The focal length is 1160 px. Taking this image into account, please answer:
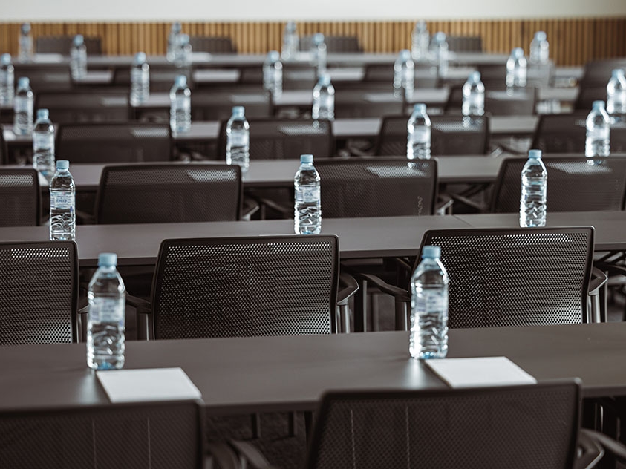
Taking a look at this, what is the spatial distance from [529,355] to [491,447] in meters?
0.62

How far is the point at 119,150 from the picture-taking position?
6.26m

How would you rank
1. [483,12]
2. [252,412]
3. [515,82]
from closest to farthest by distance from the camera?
[252,412] → [515,82] → [483,12]

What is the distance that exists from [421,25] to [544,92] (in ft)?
17.2

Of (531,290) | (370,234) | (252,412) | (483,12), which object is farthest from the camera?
(483,12)

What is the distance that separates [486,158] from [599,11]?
12.4 meters

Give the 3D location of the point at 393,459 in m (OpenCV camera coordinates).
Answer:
(0.16, 0.44, 2.24)

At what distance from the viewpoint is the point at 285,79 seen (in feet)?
36.1

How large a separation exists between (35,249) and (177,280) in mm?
426

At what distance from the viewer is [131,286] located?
4663 millimetres

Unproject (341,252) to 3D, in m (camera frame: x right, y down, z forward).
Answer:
(0.10, 0.06, 3.96)

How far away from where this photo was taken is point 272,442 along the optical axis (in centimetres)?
442

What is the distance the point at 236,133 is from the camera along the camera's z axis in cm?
645

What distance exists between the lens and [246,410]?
2.47m

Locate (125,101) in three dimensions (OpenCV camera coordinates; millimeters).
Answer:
(-1304, -925, 8057)

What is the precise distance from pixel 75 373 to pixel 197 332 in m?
0.84

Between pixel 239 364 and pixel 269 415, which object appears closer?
pixel 239 364

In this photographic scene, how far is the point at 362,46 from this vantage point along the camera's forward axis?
1752 centimetres

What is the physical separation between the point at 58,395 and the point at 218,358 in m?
0.43

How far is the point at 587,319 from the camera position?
370 cm

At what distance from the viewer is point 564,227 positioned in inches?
142

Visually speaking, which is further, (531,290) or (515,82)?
(515,82)

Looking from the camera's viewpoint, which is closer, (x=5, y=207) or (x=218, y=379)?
(x=218, y=379)
